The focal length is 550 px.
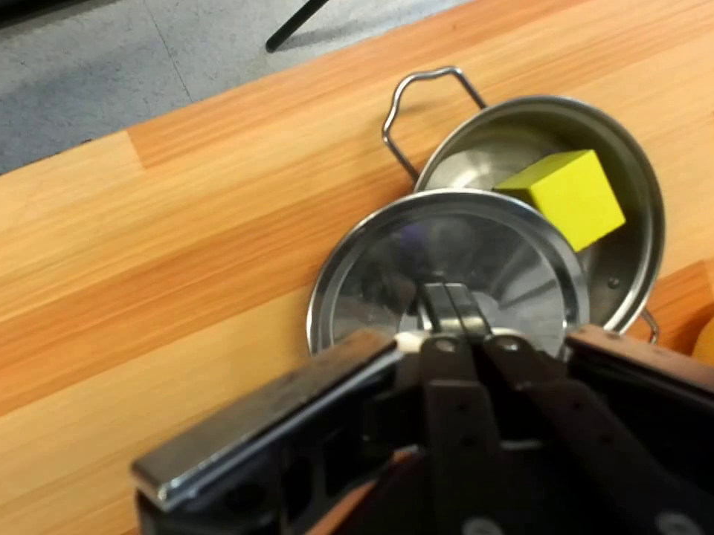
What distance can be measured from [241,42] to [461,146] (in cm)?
63.1

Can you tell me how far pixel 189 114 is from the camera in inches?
7.75

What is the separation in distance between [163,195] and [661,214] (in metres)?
0.183

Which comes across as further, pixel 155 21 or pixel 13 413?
pixel 155 21

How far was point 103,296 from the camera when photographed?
7.78 inches

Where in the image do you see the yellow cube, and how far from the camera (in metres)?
[581,198], 0.189 metres

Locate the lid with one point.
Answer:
(446,250)

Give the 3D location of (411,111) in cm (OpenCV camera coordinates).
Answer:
(2.1, -6.1, 21.2)

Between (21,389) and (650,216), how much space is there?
0.238 m

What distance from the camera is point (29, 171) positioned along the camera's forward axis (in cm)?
19.0

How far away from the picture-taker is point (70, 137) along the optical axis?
2.357 feet

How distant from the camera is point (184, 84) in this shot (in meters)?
0.737

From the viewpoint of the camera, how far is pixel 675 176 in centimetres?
23.5

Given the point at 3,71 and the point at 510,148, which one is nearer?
the point at 510,148

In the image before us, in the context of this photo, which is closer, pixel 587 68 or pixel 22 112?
pixel 587 68

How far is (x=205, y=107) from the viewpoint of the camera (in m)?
0.198

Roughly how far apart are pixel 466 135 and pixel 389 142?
0.028m

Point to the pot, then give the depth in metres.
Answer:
[642,208], 0.204 metres

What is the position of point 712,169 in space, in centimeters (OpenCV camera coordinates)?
(15.6, -4.3, 23.7)

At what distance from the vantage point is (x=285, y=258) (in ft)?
0.684
